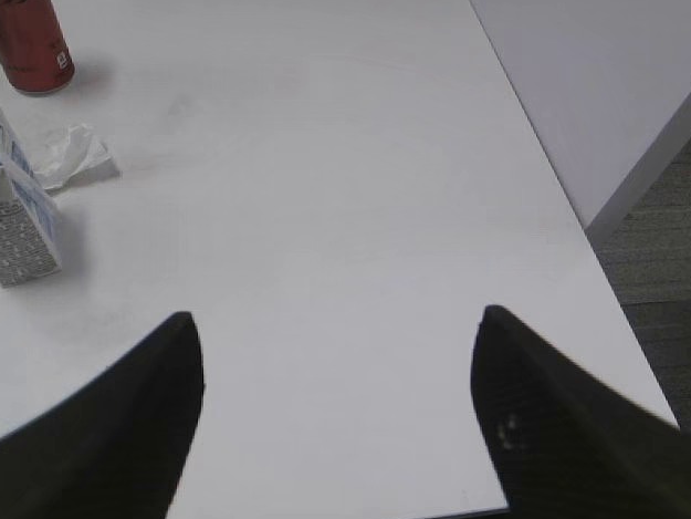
So how far away from us is pixel (257, 24) in this picture, in mm? 569
What's the camera depth reading for pixel (236, 148), in mm? 459
Could you estimate how much farther pixel (399, 111) is from the camera than pixel (416, 214), in mm? 74
Tell me the distance between the camera and pixel (372, 288). Give it in mm. 392
What is the Euclidean distance between pixel (111, 155) and pixel (220, 282), in mm? 137
